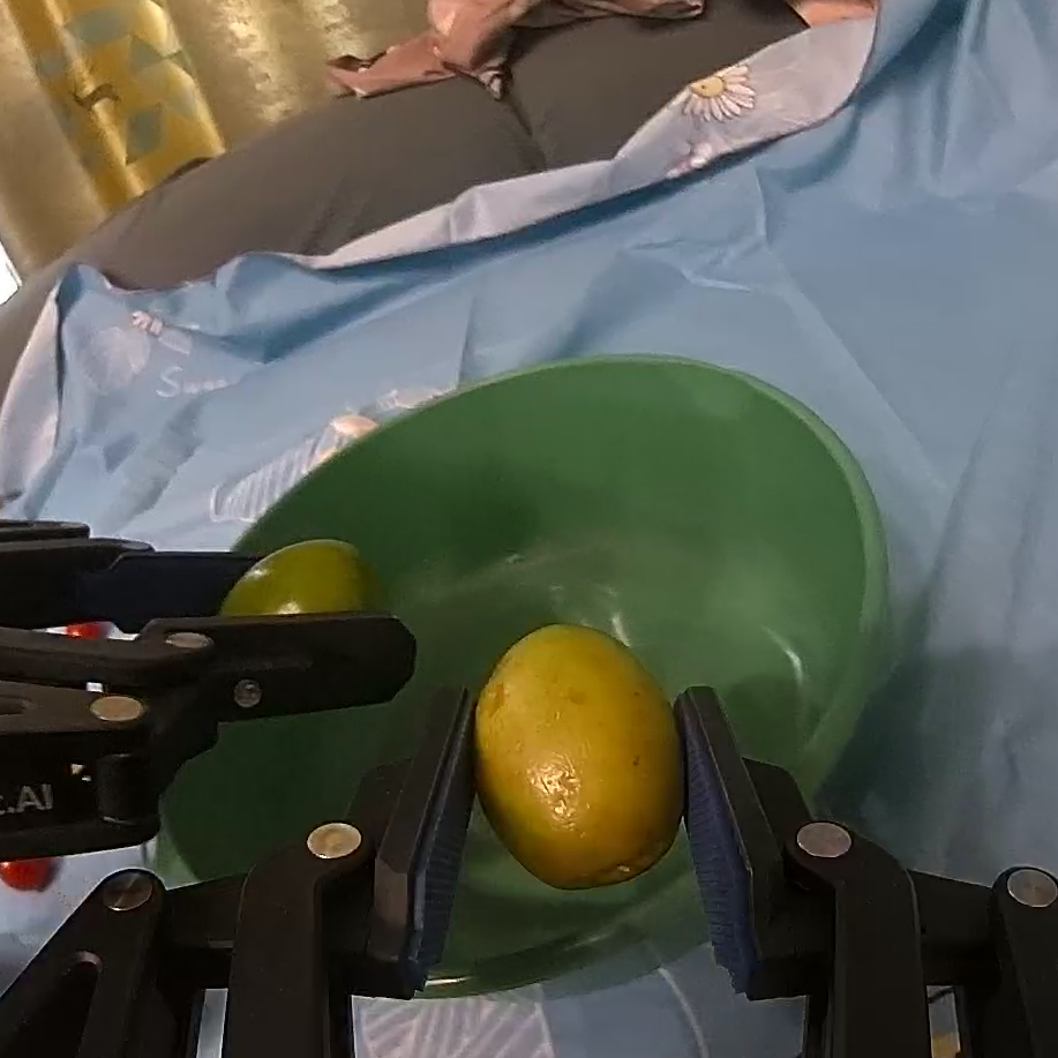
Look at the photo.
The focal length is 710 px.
Operator: Would you say the yellow-green fruit seen at (577, 744) is wider than 1 cm? Write 1 for yes and 0 for no.
Robot: 1
Operator: To get the yellow-green fruit seen at (577, 744) over to the green bowl seen at (667, 505), would it have to move closer to the camera or farther from the camera?
Robot: farther
Operator: Up or down in the image: which way must the yellow-green fruit seen at (577, 744) move to reach the green bowl seen at (667, 505)?
Robot: up
